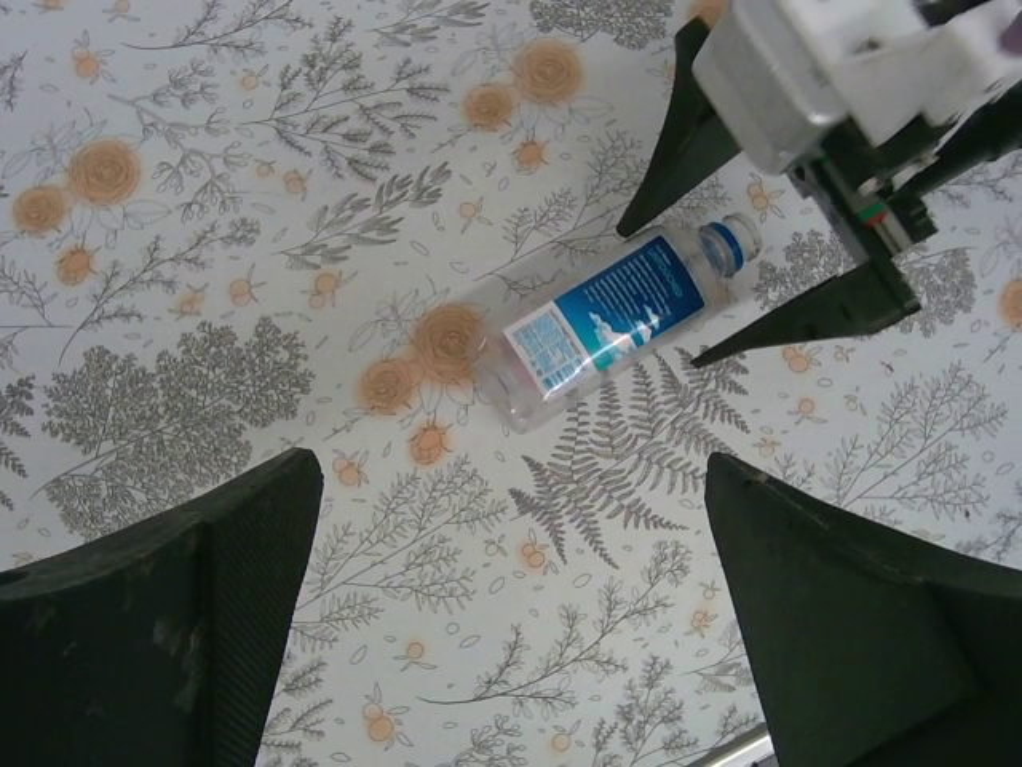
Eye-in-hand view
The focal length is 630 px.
In camera-relative terms, what left/right, up/down and forward/back movement carries the blue label near (641, 296) to the position of the bottle near (545, 352)? Give it in centimetres. A rough figure will do. Use signs: + is left and up and forward.
5, -3, 0
Hey, quick question: would the blue label be too wide for the gripper if the fingers open to 2.9 cm?
yes
Does the bottle measure narrower than 4 cm?
no
